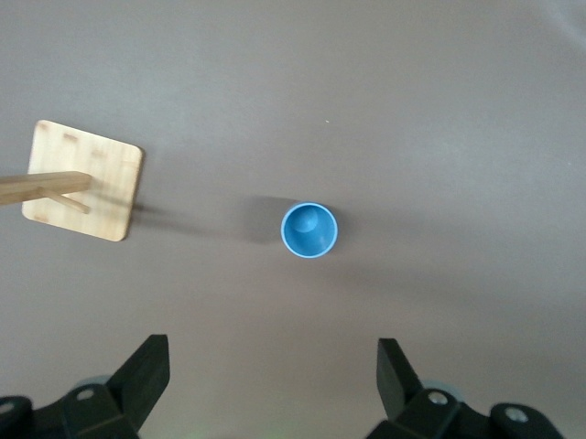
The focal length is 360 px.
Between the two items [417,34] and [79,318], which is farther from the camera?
[79,318]

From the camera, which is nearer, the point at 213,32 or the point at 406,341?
the point at 213,32

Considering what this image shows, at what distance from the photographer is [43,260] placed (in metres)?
0.586

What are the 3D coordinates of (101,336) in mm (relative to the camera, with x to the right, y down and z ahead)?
(-341, 197, 616)

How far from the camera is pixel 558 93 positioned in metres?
0.593

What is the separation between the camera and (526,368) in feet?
2.242

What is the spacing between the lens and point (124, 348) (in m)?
0.623

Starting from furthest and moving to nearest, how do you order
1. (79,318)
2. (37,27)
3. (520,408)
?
1. (79,318)
2. (37,27)
3. (520,408)

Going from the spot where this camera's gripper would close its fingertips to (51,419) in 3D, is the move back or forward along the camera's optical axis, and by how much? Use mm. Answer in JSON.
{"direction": "back", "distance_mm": 61}

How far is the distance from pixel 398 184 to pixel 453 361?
0.359 meters

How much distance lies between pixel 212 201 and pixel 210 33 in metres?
0.260

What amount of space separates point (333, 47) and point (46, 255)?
1.905ft

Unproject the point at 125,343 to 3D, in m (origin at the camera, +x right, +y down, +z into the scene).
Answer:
(-0.300, 0.212, 0.621)

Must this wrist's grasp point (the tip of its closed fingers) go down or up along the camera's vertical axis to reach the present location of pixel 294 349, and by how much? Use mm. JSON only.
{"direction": "down", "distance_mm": 168}

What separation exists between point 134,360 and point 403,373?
96mm

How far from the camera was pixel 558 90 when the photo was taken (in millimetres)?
592

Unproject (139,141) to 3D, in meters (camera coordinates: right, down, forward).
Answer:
(-0.249, -0.131, 0.563)

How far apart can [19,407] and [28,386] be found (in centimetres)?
69.7

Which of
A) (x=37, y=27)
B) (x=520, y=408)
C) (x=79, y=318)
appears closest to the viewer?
(x=520, y=408)

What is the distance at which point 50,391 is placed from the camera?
0.628 meters

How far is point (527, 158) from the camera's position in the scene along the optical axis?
24.02 inches

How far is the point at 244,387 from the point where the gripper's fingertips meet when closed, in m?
0.549

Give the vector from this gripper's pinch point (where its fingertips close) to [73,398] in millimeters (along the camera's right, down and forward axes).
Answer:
(-57, -10, -58)

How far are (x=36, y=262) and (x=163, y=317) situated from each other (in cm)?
22.7

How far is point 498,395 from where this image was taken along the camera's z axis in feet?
2.262

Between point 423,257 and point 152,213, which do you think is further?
point 423,257

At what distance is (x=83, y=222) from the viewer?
1.874 feet
